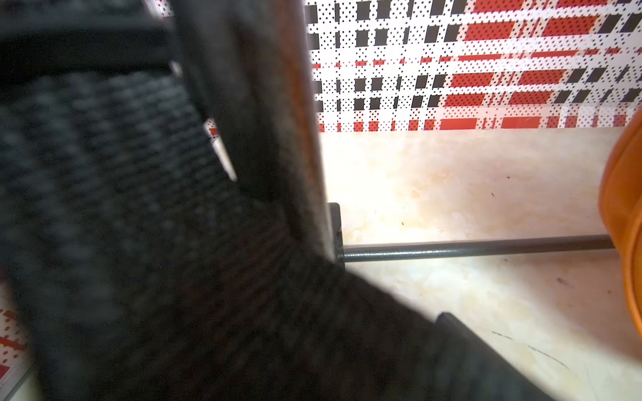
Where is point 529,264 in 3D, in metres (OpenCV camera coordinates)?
(0.197, 0.060, 0.217)

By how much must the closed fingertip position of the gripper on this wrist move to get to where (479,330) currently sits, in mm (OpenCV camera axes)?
(124, 49, 85)

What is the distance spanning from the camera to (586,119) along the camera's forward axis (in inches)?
16.65

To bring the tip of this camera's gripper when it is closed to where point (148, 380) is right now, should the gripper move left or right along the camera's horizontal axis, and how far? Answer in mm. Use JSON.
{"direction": "left", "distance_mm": 33}

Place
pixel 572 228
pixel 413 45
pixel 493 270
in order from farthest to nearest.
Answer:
pixel 413 45, pixel 572 228, pixel 493 270

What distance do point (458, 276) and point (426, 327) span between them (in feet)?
0.647

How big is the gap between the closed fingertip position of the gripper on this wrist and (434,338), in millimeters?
57

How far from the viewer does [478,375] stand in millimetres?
47

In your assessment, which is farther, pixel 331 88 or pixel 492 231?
pixel 331 88

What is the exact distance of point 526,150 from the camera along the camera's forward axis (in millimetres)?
353

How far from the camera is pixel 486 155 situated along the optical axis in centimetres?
34.9

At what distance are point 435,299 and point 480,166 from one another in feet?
0.734

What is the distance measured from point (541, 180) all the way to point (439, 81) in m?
0.218

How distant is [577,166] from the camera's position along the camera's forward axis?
31.6 cm

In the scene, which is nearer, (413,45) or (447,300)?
(447,300)

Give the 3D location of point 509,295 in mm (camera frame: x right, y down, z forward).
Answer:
(163, 80, 198)

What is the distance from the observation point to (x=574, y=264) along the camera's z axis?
8.45 inches

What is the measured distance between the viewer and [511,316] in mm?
186

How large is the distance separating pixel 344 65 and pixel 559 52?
0.344 m

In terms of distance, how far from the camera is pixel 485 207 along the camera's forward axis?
0.271 m

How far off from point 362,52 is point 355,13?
51 millimetres

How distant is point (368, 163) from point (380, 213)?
0.103 metres

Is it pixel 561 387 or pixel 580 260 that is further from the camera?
pixel 580 260

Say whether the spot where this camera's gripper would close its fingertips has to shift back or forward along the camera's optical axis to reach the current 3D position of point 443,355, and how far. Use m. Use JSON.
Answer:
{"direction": "back", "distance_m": 0.048}

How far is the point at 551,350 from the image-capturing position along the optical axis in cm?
16.8

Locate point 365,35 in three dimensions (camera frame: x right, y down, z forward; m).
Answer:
(0.066, -0.244, 0.361)

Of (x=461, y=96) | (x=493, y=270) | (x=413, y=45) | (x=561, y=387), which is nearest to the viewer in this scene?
(x=561, y=387)
